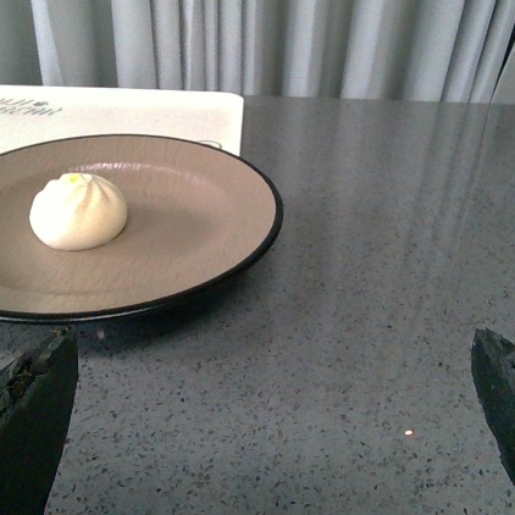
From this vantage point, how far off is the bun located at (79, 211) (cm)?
29.0cm
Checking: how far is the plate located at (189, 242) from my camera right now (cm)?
31.2cm
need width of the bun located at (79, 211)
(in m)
0.060m
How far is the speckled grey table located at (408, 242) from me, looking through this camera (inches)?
14.5in
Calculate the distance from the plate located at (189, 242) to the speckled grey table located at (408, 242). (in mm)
172mm
